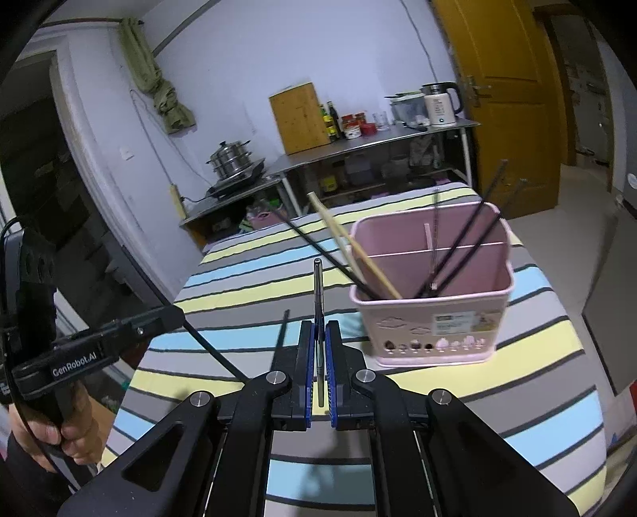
Operator: Camera-to-spot at pixel (141, 105) range? Use centimeters. Round it.
Robot: 104 centimetres.
Operator: How much distance lies between the spot at pixel (141, 105) and the spot at pixel (303, 58), point to point? Use centimeters. Round it.
Robot: Looks like 112 centimetres.
Operator: What's nearer the camera in this picture, the spot at pixel (274, 142) or the spot at pixel (367, 440)?
Robot: Closer: the spot at pixel (367, 440)
Operator: The spot at pixel (243, 230) is how far from the camera? Use centimeters. Round it.
Robot: That's 152 centimetres.
Operator: How far is the spot at pixel (227, 87) from the spot at pixel (274, 142)? Use centimeters. Round it.
Robot: Around 56 centimetres, point to point.
Operator: From the viewpoint of this shot, is the spot at pixel (303, 58) under 200 centimetres away? Write 1 for yes and 0 for no.
Robot: 1
Operator: Quick one: depth of the spot at pixel (227, 87)? Use centimeters. Round it.
Robot: Its depth is about 127 centimetres.
Operator: From this vantage point, how far off is the spot at pixel (342, 364)? Use centimeters. Round it.
Robot: 9 centimetres or so.
